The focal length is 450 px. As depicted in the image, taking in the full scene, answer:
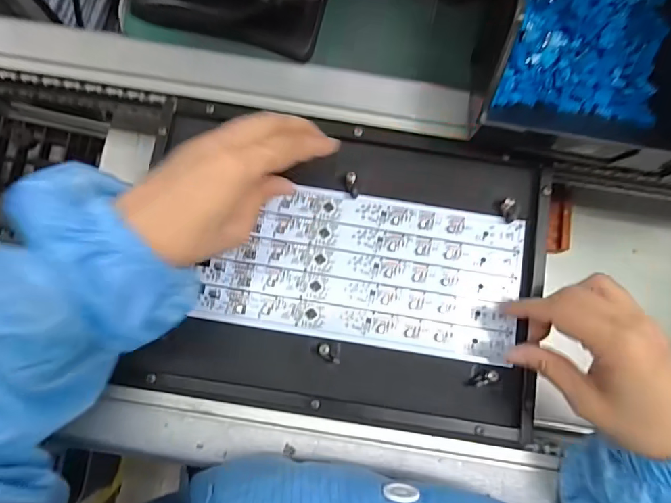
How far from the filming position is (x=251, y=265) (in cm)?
36.7

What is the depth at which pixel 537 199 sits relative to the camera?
0.374 m

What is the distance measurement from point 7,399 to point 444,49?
0.417 metres

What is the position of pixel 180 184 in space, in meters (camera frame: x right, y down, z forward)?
(-0.087, -0.038, 0.254)

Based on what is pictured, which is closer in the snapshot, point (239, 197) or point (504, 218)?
point (239, 197)

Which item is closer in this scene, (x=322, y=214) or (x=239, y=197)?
(x=239, y=197)

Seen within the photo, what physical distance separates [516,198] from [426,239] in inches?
3.31

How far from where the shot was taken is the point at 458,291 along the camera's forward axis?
1.199ft

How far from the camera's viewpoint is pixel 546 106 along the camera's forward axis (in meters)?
0.353

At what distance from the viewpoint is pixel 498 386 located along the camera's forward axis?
350 millimetres

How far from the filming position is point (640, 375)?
257mm

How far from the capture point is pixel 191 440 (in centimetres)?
33.4

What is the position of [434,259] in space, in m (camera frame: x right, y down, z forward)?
(0.081, 0.007, 0.370)

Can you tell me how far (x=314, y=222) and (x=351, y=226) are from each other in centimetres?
3.1

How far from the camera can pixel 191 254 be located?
10.39 inches

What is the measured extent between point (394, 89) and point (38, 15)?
1.588 feet

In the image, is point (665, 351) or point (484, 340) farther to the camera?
point (484, 340)

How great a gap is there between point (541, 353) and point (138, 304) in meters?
0.260

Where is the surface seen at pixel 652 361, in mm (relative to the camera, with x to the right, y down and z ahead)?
(180, 62, 257)

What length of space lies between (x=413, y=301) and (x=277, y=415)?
0.454ft

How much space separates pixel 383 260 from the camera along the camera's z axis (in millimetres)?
369
